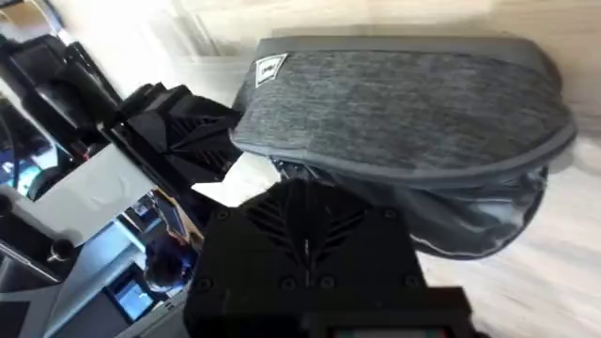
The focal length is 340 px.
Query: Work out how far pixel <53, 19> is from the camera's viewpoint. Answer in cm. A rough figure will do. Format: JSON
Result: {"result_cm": 60}
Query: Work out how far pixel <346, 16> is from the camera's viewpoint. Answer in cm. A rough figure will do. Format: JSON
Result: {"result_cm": 23}
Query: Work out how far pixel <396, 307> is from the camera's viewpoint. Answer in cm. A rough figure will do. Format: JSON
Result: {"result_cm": 10}
